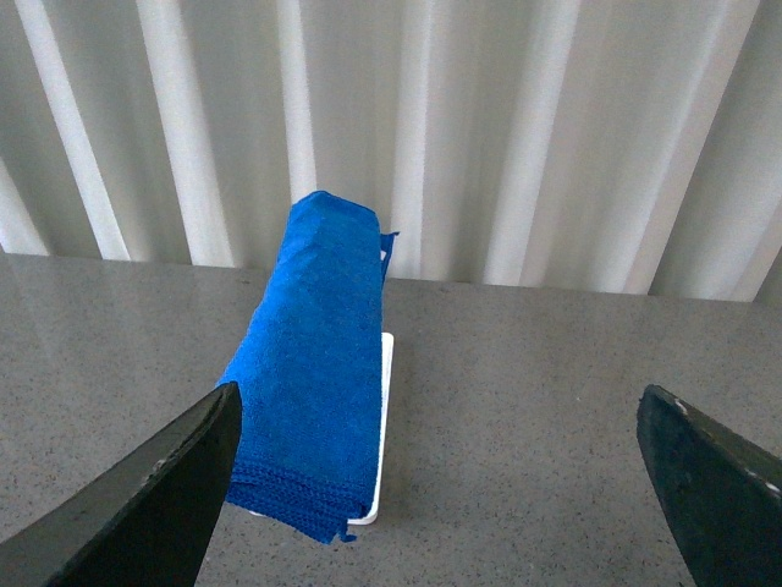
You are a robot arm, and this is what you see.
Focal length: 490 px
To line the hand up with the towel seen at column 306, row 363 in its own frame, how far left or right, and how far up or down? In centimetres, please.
To center the towel seen at column 306, row 363 on the tool axis, the gripper moves 5.9cm to the left and 10.8cm down.
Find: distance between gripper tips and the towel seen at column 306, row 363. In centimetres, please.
The fingertips are 19.7cm from the towel seen at column 306, row 363.
